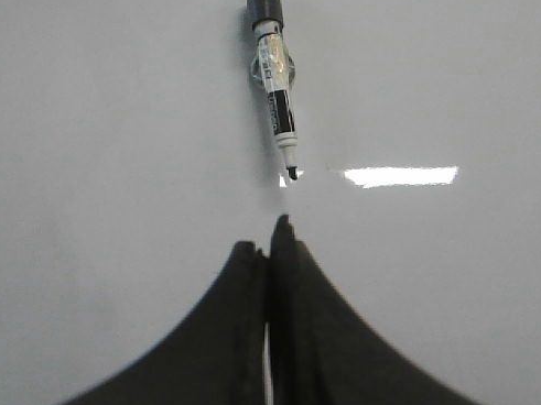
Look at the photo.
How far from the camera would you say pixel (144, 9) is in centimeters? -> In camera coordinates, pixel (144, 9) has a depth of 37.2 cm.
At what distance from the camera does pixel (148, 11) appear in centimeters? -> The image puts pixel (148, 11) at a depth of 37.2 cm.
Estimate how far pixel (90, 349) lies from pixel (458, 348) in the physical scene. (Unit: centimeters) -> distance from pixel (458, 348) to pixel (90, 349) is roughly 23.9 cm
